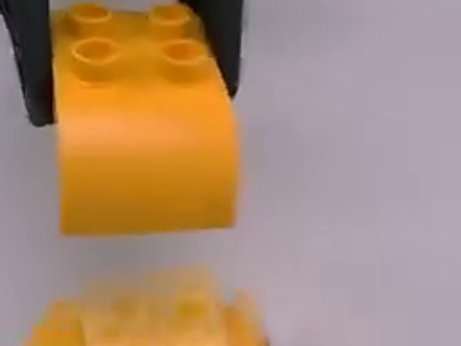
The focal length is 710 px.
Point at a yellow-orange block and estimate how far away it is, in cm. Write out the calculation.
Position in the image: (150, 159)
Opposite edges: (57, 121), (233, 112)
Apparent size = √((233 - 57)² + (121 - 112)²) = 176 px
Physical size ≈ 3.0 cm
Distance = focal length · physical size / apparent size = 710 · 3.0 / 176 = 12.1 cm
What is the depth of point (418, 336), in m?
0.215
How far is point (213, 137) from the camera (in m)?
0.122
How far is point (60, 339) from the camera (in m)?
0.161
